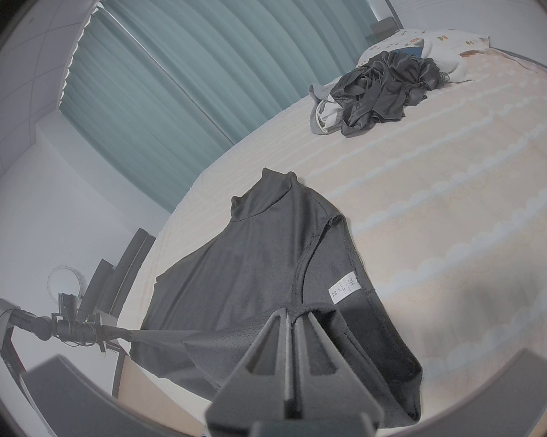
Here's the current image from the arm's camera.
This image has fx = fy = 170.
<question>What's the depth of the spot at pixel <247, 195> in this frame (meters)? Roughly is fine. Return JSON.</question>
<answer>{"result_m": 0.41}</answer>
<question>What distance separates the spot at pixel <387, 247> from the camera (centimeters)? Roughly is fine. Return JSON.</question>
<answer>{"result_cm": 14}</answer>
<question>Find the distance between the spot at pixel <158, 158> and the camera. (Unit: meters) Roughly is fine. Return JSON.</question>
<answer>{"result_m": 1.82}</answer>
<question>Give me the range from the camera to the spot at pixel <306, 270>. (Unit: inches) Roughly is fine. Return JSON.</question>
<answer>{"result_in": 7}</answer>
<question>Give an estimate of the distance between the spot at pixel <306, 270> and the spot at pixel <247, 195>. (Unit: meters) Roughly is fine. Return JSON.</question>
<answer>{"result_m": 0.27}</answer>
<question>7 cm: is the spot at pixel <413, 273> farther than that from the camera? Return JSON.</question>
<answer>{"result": true}</answer>
